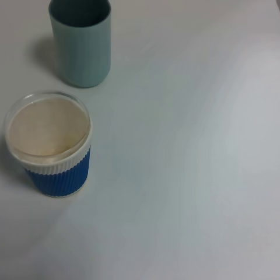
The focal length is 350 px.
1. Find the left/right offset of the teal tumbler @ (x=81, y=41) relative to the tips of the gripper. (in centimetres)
Around 5.3 cm to the left.
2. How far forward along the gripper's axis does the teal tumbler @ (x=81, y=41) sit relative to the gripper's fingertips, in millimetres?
The teal tumbler @ (x=81, y=41): 300 mm.
